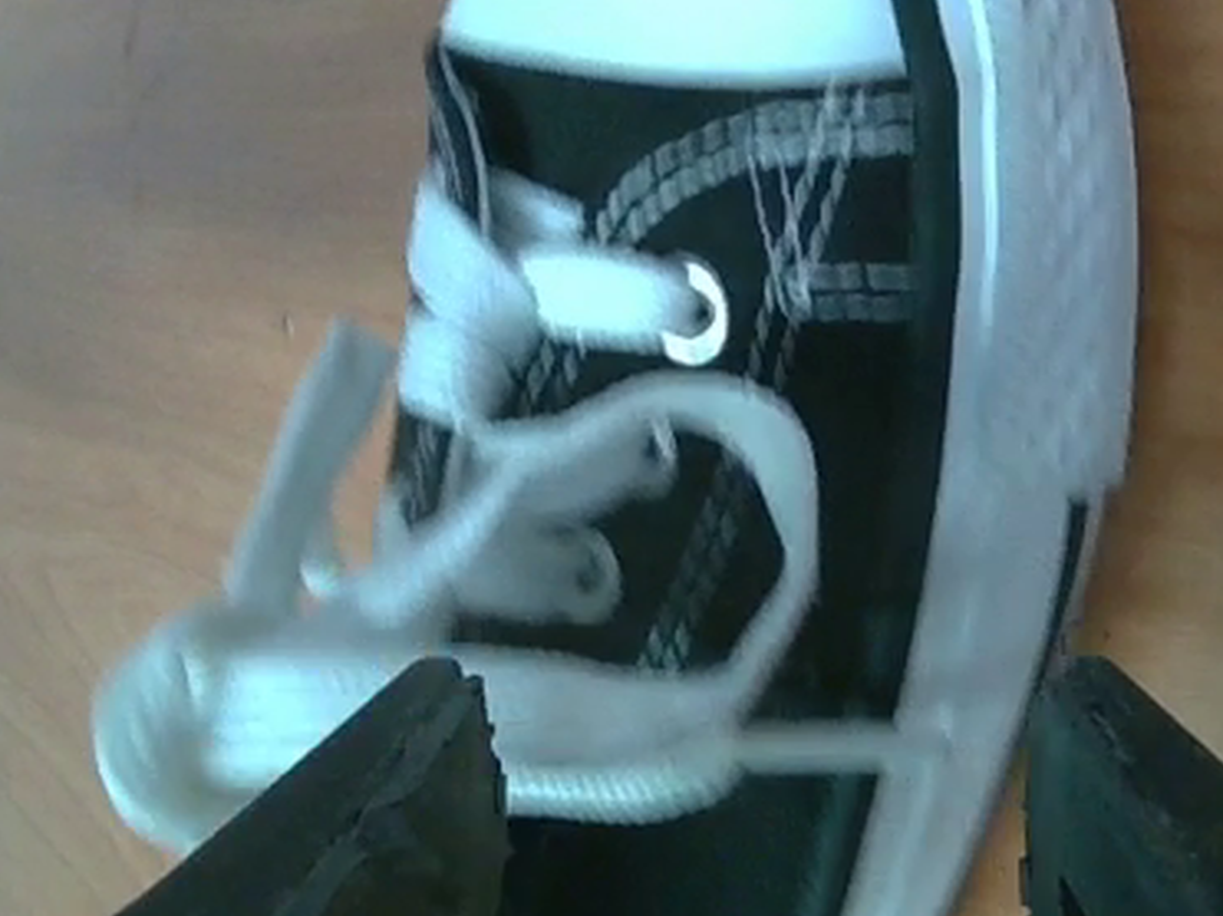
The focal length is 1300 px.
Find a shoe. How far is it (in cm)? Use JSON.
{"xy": [766, 364], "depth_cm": 12.2}
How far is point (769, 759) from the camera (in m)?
0.110
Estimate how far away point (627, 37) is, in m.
0.132
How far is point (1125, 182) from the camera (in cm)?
12.2
